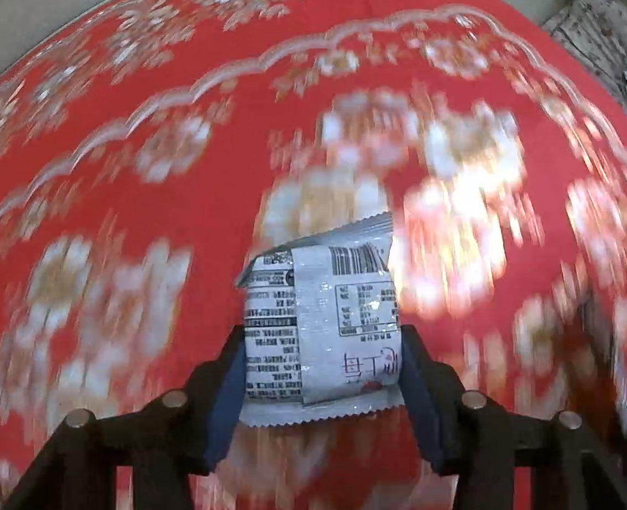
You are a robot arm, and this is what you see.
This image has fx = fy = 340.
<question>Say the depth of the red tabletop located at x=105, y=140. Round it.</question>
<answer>The red tabletop located at x=105, y=140 sits about 19 cm away.</answer>
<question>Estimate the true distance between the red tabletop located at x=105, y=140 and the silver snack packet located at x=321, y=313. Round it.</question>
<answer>Roughly 19 cm.</answer>
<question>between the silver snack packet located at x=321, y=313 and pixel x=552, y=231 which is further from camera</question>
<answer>Farther: pixel x=552, y=231</answer>
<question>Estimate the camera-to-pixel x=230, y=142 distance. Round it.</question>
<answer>The depth is 18 cm.</answer>
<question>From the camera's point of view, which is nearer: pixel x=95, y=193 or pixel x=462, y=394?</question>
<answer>Pixel x=462, y=394.</answer>
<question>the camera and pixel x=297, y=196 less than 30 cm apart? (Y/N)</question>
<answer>Y</answer>
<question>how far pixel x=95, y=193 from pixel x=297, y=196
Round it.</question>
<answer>It's about 13 cm.</answer>
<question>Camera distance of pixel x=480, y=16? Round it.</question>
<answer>Somewhere near 22 cm.</answer>
